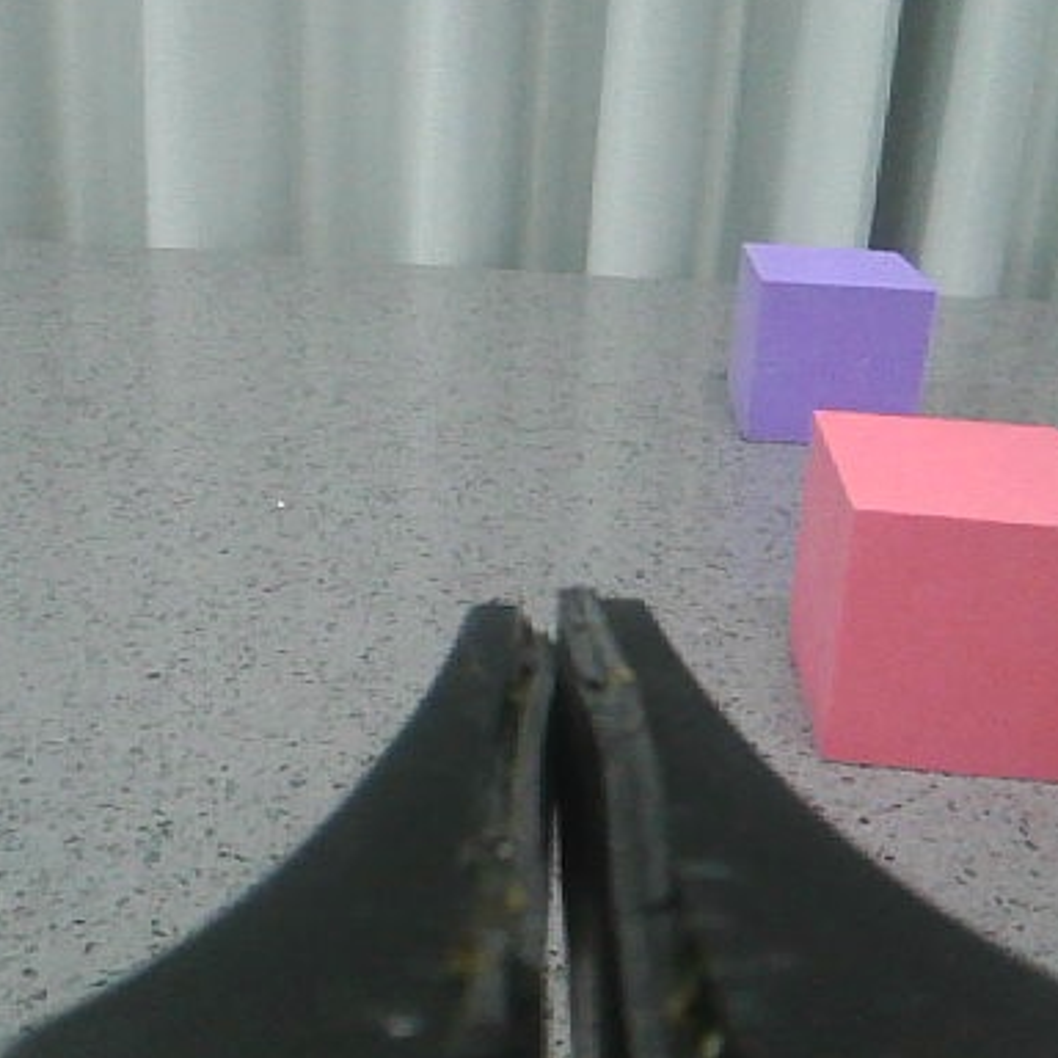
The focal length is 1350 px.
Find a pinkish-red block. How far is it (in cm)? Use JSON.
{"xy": [968, 568], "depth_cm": 28.2}
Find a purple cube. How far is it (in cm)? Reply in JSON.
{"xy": [833, 323], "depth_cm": 47.3}
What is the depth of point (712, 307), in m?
0.663
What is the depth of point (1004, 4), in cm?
67.3
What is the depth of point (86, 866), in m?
0.253
